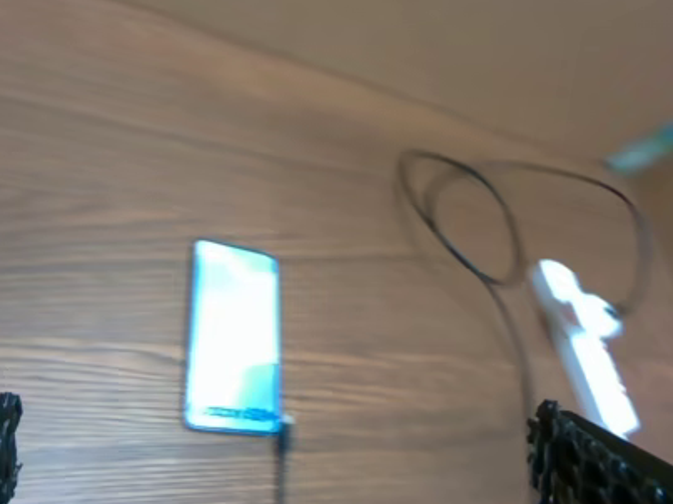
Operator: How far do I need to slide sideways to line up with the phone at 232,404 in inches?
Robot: 1.4 inches to the left, roughly.
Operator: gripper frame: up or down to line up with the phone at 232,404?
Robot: It's down in the gripper's frame.
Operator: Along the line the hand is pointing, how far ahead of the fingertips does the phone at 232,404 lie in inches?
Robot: The phone at 232,404: 9.5 inches.
